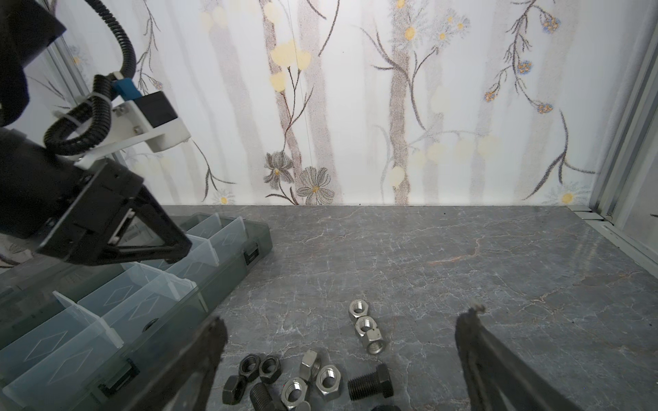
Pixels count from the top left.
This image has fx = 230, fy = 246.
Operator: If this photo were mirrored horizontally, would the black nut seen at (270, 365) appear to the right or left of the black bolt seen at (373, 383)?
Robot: right
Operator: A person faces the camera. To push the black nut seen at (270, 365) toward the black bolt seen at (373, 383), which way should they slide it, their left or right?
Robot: left
